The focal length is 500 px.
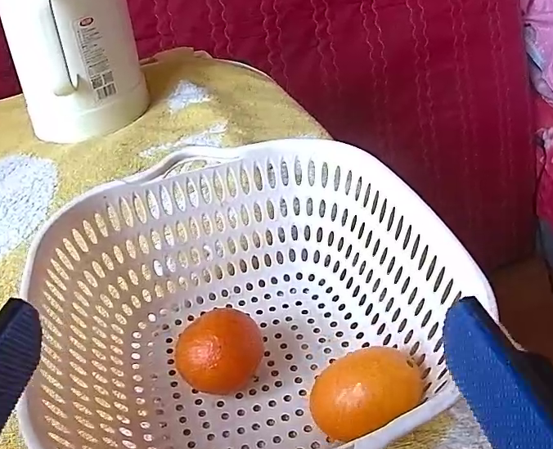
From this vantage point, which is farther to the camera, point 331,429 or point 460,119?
point 460,119

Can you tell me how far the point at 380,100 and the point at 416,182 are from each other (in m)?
0.206

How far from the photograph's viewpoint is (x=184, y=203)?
0.252m

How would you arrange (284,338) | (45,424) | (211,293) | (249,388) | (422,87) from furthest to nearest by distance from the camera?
(422,87) → (211,293) → (284,338) → (249,388) → (45,424)

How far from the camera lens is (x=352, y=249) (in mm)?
252

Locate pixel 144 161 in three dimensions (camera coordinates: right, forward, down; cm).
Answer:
(-10.7, 39.8, -5.0)

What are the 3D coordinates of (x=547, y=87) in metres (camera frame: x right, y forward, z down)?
(0.673, 1.076, -0.315)

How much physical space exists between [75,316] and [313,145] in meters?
0.141

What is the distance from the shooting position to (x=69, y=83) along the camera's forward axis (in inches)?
15.01

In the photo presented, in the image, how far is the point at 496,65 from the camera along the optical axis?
1.017 meters

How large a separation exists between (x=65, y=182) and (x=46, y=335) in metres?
0.218

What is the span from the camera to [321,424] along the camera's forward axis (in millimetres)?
189

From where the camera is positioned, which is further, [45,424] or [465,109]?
[465,109]

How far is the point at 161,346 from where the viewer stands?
0.247 meters

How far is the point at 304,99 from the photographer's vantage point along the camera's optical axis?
97.3 cm

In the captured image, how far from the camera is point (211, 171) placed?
24.9 centimetres

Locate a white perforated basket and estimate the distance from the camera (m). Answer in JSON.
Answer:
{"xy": [162, 266], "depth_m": 0.259}

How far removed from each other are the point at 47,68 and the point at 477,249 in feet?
3.508
